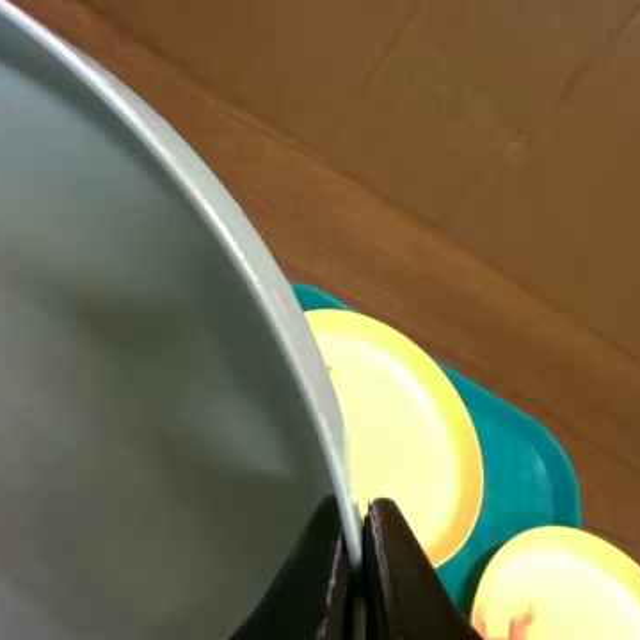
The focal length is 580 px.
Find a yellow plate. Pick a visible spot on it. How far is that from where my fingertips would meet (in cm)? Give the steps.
Where the fingertips would meet: at (354, 529), depth: about 9.5 cm
Yellow plate: at (409, 429), depth: about 42.6 cm
Ahead = object depth - fingertip depth = 42.6 - 9.5 = 33.1 cm
Right of the fingertips: about 4.0 cm
Down from the fingertips: about 4.7 cm
Total distance = sqrt(ahead^2 + right^2 + down^2) = sqrt(33.1^2 + 4.0^2 + 4.7^2) = 33.7 cm
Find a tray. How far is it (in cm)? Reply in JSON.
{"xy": [532, 498], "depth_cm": 45.1}
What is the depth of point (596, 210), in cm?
56.4
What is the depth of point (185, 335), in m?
0.11
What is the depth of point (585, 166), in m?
0.54
